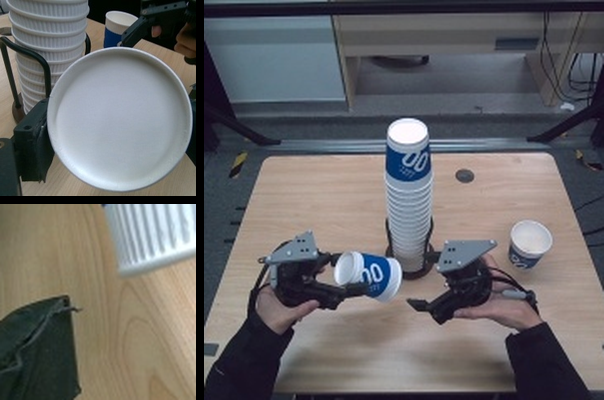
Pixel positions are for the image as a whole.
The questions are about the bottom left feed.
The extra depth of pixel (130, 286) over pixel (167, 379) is 46 mm.
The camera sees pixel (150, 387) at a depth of 230 mm.
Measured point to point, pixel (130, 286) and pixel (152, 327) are 36 mm apart.
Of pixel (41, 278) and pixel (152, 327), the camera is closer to pixel (152, 327).
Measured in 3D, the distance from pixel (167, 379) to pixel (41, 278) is 112 mm.
